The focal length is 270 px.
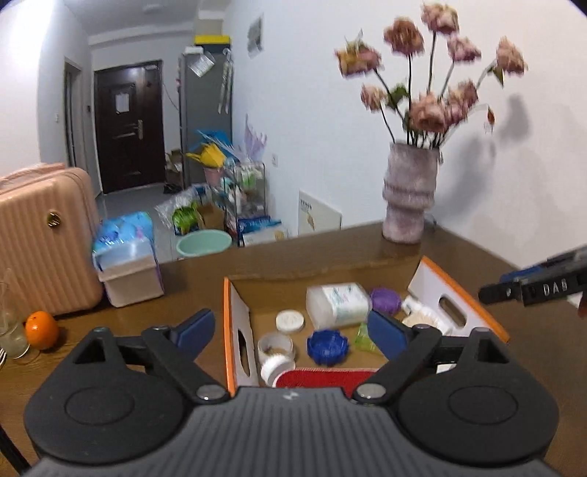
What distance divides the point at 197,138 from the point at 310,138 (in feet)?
5.54

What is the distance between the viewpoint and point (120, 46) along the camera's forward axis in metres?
2.80

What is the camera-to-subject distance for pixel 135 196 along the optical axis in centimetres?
361.0

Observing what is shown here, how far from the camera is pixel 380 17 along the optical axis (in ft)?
2.39

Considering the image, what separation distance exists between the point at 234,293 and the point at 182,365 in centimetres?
30.2

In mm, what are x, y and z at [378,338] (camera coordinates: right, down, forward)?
(42, 46, 124)

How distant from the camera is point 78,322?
13.48 inches

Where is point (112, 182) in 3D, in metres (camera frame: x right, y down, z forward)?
(-3.007, -1.032, 3.748)

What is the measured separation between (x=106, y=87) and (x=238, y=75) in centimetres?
266.4

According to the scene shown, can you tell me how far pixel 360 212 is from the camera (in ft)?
3.77

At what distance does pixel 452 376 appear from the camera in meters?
0.06

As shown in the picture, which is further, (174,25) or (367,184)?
(174,25)

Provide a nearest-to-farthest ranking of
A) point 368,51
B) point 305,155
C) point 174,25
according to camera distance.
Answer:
point 368,51, point 305,155, point 174,25

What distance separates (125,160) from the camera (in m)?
3.72

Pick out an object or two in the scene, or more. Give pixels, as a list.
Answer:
- open cardboard box [235,293]
- pink suitcase [44,235]
- orange [41,329]

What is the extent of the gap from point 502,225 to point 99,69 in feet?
16.52

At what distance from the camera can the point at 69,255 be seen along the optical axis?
315 millimetres

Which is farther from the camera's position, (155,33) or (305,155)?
(155,33)
